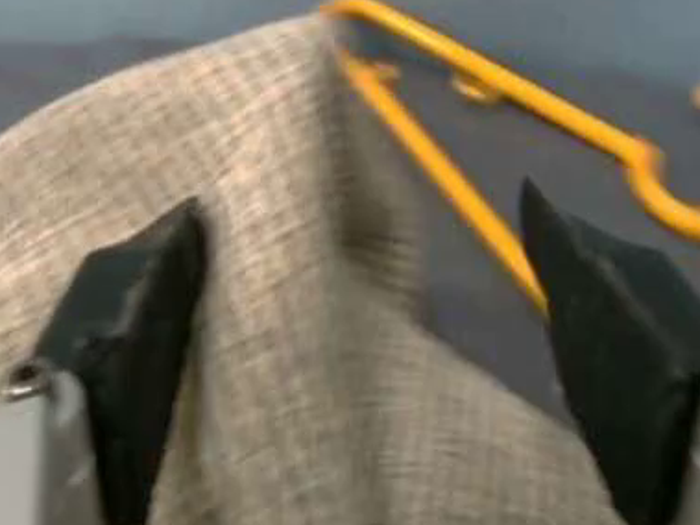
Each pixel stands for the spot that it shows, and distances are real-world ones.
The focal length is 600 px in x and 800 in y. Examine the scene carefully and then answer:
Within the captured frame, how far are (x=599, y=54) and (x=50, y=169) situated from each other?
1.167ft

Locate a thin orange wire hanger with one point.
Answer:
[542,108]

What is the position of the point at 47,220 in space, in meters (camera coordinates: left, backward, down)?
(0.079, -0.151, -0.008)

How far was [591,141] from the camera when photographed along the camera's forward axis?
0.356 m

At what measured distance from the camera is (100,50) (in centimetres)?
42.1

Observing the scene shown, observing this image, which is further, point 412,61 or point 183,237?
point 412,61

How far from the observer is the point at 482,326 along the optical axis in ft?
0.965

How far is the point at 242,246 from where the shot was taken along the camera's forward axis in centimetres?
13.1

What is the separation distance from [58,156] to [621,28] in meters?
0.355

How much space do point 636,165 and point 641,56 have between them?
86mm

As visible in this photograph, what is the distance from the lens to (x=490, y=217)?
0.321 m

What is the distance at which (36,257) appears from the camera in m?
0.147

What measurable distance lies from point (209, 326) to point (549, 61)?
0.342 meters

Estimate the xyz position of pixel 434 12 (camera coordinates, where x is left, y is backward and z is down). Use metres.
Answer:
(-0.056, -0.396, -0.124)

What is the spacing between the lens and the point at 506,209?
1.078 feet

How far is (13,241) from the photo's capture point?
14.9 centimetres

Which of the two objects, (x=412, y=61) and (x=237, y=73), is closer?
(x=237, y=73)
